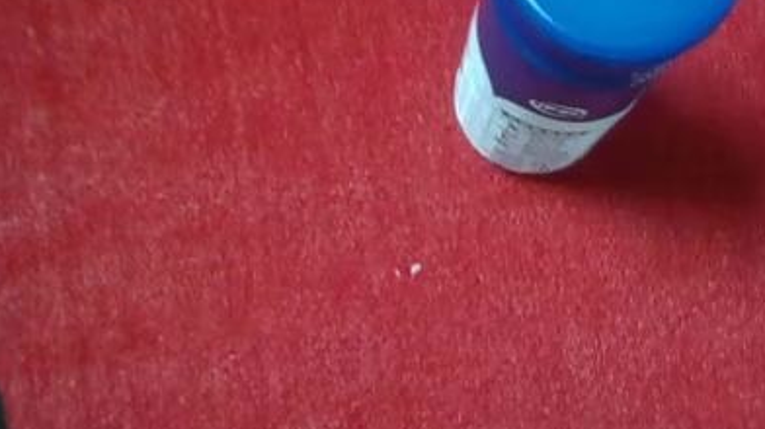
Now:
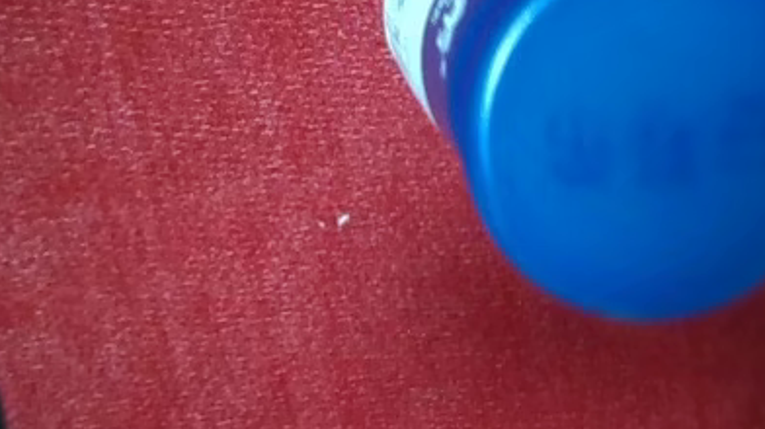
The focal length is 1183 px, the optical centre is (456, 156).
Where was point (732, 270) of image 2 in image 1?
[664, 27]
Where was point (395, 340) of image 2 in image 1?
[455, 381]
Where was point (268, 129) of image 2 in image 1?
[358, 193]
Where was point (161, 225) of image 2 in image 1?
[267, 267]
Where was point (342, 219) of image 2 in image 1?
[414, 269]
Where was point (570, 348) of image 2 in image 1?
[610, 398]
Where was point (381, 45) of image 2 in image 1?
[452, 129]
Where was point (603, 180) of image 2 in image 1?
out of view
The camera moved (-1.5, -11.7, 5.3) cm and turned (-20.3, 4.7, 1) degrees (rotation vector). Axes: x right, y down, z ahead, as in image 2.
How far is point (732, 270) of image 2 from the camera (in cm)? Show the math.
Match in image 1: (664, 27)
Lens distortion: small
Without the rotation = (664, 27) rotated by (20.3, -4.7, -1) degrees = (575, -433)
Parallax in y = -433 - 270 = -703 px
Pixels from centre = -433 - 156 = -589 px
Depth = (focal length * move down - pixels from centre * move ahead) / parallax = (1183 * (-11.7) - (-589) * 5.3) / (-703) = (-13841.1 - (-3121.7)) / (-703) = -10719.4 / (-703) = 15.2 cm
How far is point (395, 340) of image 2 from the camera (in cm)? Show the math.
Match in image 1: (455, 381)
Lens distortion: small
Without the rotation = (455, 381) rotated by (20.3, -4.7, -1) degrees = (357, -42)
Parallax in y = -42 - 340 = -382 px
Pixels from centre = -42 - 156 = -198 px
Depth = (focal length * move down - pixels from centre * move ahead) / parallax = (1183 * (-11.7) - (-198) * 5.3) / (-382) = (-13841.1 - (-1049.4)) / (-382) = -12791.7 / (-382) = 33.5 cm
